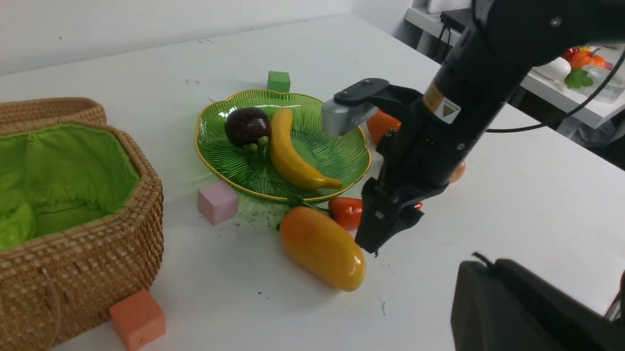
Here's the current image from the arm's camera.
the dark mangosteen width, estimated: 6.1 centimeters.
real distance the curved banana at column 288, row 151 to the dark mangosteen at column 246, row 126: 6.6 centimeters.
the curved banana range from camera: 57.7 centimeters.
